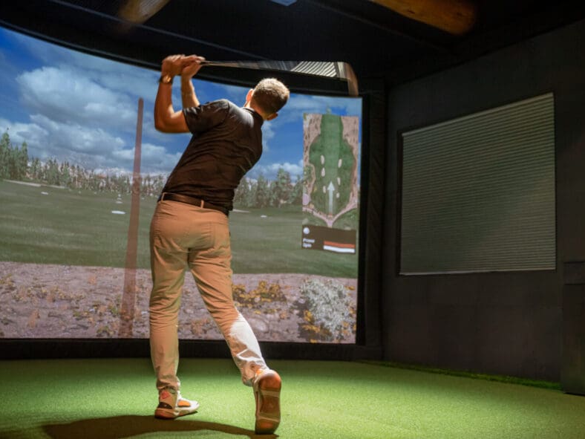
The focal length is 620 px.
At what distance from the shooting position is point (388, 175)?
6515 mm

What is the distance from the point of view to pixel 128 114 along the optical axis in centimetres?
616

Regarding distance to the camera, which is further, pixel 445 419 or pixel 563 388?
pixel 563 388

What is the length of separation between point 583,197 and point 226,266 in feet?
10.8

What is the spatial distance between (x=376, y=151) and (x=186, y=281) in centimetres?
239

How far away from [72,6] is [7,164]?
149 centimetres

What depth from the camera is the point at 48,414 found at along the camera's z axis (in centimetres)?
276

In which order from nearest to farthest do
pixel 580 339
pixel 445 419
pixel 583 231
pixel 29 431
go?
pixel 29 431, pixel 445 419, pixel 580 339, pixel 583 231

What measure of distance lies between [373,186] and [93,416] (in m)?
4.32

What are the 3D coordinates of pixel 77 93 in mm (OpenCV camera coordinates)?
(-2060, -1203, 5976)

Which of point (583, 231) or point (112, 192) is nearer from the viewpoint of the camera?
point (583, 231)

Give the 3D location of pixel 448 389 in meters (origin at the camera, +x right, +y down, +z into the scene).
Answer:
(1.06, 1.16, 4.20)

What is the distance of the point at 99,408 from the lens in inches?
117

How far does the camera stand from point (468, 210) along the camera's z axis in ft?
18.6

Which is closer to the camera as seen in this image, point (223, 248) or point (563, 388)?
point (223, 248)

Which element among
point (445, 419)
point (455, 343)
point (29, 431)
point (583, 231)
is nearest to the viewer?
point (29, 431)

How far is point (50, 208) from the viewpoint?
5671 millimetres

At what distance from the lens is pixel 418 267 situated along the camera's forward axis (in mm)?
6064

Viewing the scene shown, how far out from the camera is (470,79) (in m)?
5.78

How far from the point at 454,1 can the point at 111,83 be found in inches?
131

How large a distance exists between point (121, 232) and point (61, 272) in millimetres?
682

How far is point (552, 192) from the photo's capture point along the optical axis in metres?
4.99

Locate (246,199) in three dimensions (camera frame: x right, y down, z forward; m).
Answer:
(-0.50, -0.21, 6.63)
